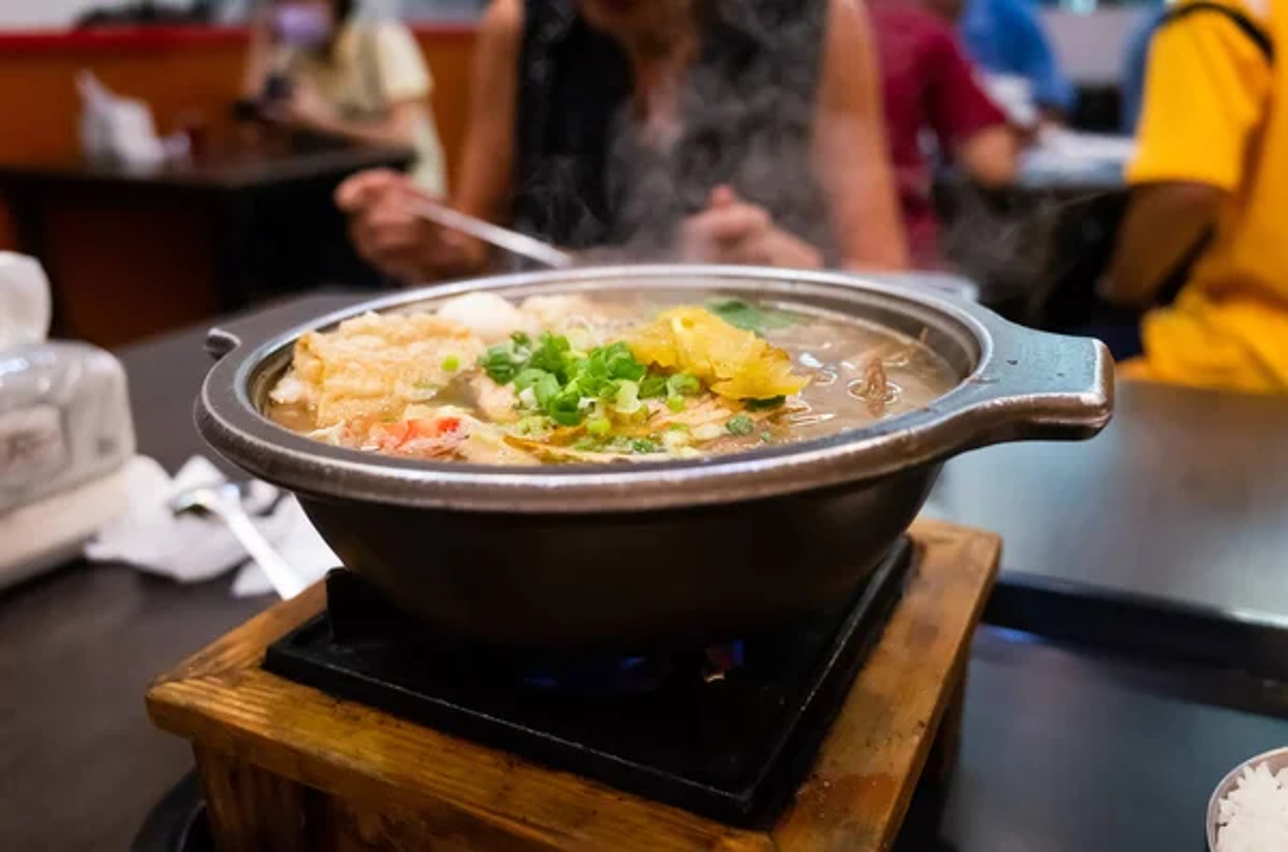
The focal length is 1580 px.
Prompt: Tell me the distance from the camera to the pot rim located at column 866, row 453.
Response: The pot rim located at column 866, row 453 sits about 15.9 inches away.

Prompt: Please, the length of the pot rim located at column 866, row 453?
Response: It measures roughly 9.4 inches.

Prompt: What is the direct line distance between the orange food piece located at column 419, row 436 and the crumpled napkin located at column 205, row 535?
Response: 8.1 inches or so.

